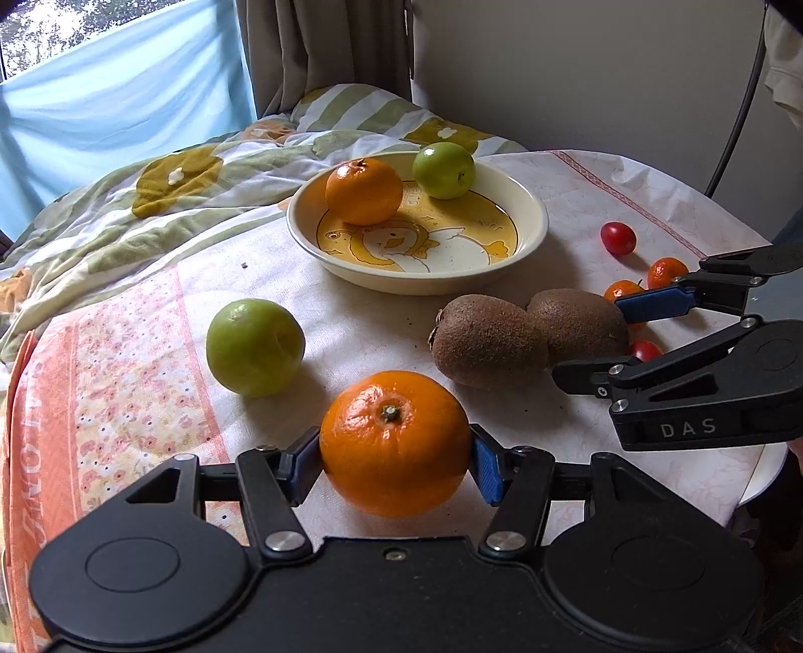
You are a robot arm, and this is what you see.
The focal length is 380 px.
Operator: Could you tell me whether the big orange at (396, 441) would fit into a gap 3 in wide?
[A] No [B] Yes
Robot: [B]
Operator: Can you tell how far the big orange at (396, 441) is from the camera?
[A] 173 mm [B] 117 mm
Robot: [B]
